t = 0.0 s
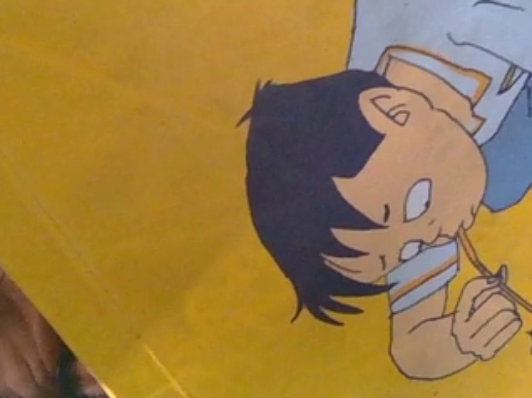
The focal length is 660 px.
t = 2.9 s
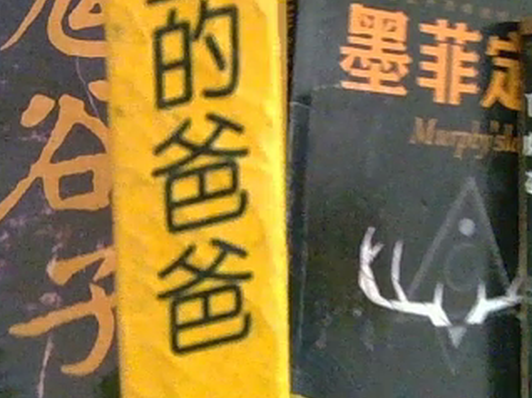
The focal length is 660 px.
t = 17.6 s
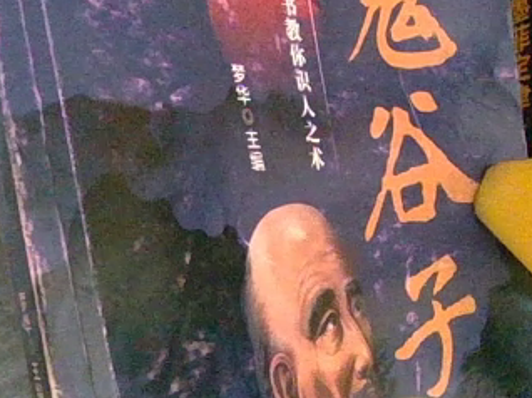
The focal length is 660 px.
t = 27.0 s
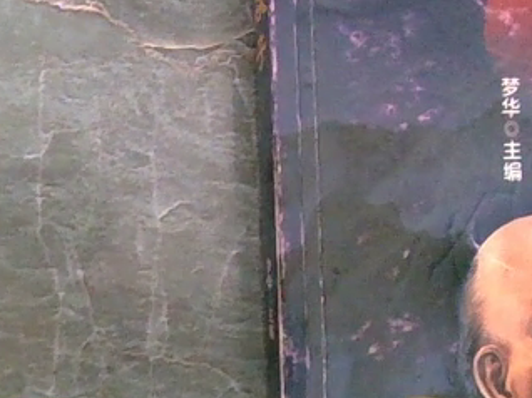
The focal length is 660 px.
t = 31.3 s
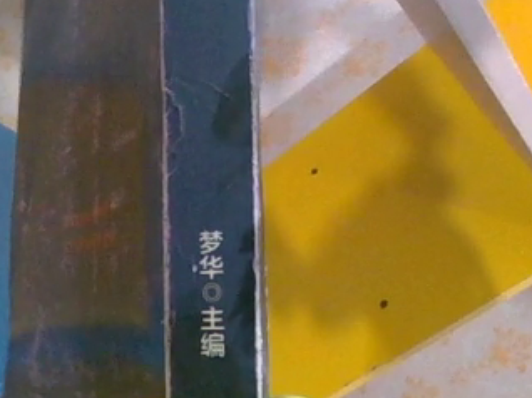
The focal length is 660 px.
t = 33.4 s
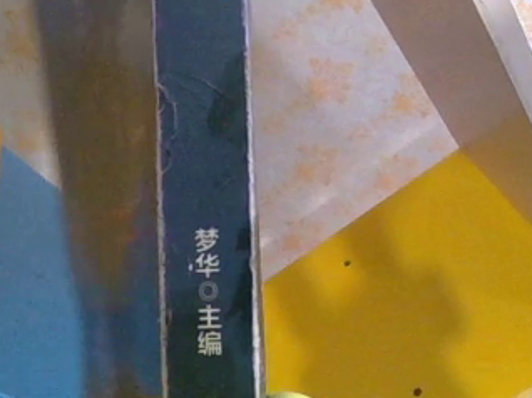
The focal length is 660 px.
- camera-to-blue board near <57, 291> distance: 0.368 m
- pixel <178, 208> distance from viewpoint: 0.083 m
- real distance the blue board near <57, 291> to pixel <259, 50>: 0.337 m
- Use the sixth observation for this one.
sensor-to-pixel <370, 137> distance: 0.701 m
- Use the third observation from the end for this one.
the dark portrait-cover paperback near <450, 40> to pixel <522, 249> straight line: 0.045 m
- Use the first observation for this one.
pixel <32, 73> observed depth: 0.071 m
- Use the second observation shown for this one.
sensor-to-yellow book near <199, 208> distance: 0.053 m
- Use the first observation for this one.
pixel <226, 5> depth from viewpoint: 0.077 m
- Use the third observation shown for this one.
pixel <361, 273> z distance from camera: 0.147 m
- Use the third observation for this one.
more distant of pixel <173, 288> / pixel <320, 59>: Pixel <320, 59>
